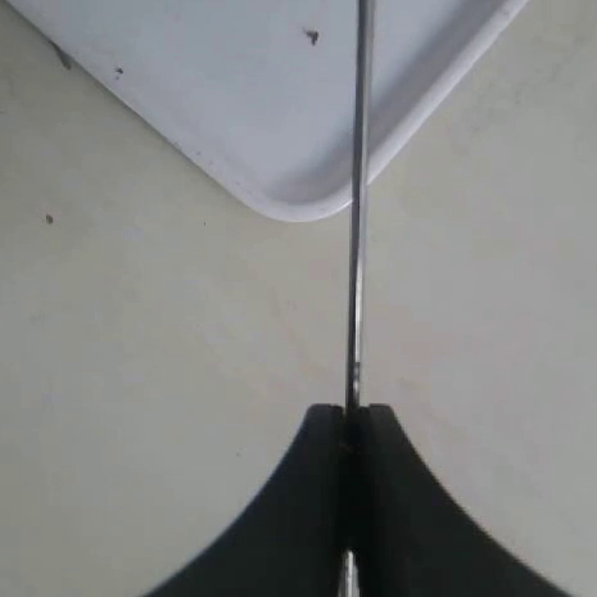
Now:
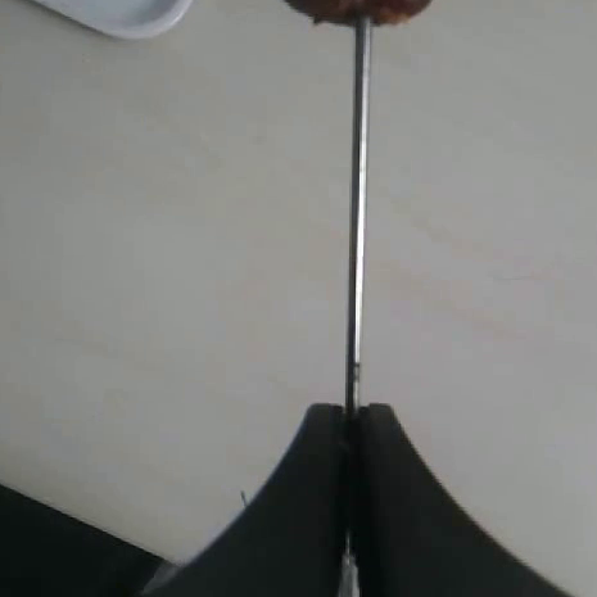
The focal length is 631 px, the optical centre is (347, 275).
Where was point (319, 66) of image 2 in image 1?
[504, 299]
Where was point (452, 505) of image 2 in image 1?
on the gripper
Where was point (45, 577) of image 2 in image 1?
out of view
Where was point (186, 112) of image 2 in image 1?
[315, 320]
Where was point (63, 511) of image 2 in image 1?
out of view
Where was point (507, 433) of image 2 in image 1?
out of view
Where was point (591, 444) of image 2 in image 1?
out of view
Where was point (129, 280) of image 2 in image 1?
[184, 529]
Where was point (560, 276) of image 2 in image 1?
out of view
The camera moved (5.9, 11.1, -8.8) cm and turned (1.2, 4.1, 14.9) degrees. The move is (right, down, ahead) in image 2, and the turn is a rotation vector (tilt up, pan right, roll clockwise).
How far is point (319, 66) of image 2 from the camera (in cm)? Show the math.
Same point in image 1: (504, 299)
Lens distortion: small
Without the rotation = (504, 299) rotated by (-1.2, -4.1, -14.9) degrees = (460, 277)
Shift in y = 277 - 66 = 211 px
Pixels from centre = 277 - 275 = 2 px
Depth = (focal length × move down - pixels from centre × move ahead) / shift = (631 × 11.1 - 2 × (-8.8)) / 211 = (7004.1 - (-17.6)) / 211 = 7021.7 / 211 = 33.3 cm
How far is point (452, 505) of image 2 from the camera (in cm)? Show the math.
Same point in image 1: it moves with the camera, so can't triangulate
Estimated depth ≈ 8.3 cm
